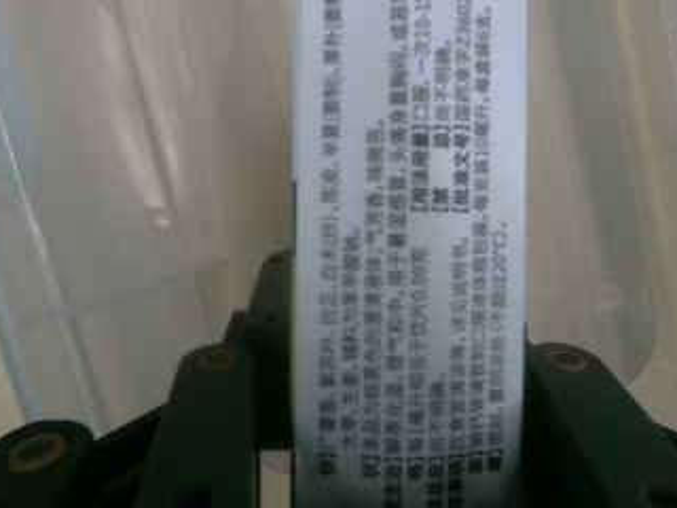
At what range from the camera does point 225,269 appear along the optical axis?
17.8cm

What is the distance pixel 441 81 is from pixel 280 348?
0.164 ft

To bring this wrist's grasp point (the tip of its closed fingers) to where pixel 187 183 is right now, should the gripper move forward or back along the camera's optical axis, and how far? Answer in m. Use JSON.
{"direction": "forward", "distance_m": 0.061}

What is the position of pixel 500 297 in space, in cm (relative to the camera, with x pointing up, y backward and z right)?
(-0.6, -6.7, 2.3)

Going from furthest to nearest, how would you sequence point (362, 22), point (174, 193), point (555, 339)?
point (555, 339), point (174, 193), point (362, 22)

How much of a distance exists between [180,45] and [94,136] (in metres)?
0.047

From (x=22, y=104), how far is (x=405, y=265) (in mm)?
171

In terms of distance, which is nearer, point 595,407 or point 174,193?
point 595,407

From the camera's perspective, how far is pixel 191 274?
17.7 centimetres

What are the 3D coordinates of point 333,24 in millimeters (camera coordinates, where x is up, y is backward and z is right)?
(32, -63, -1)

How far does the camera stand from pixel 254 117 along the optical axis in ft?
0.569

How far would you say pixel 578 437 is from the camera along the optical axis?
59 mm

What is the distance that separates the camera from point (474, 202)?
6.5 centimetres

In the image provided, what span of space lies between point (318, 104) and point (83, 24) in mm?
150

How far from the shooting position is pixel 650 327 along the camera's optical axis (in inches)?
7.77

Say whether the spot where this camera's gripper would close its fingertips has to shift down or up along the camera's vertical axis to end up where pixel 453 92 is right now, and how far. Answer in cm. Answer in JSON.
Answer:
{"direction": "up", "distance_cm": 2.9}

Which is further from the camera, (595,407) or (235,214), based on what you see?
(235,214)

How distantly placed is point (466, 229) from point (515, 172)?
1.1 centimetres

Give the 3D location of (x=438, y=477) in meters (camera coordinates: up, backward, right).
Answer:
(-0.032, -0.067, 0.014)

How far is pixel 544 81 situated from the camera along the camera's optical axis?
0.598ft

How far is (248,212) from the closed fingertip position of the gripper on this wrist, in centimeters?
7.8

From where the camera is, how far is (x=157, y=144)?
0.171m

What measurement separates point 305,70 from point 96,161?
13.8 cm

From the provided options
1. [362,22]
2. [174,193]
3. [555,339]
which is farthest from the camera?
[555,339]

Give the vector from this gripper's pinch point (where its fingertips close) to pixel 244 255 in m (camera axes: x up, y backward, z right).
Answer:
(0.006, -0.065, -0.041)

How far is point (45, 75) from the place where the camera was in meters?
0.165
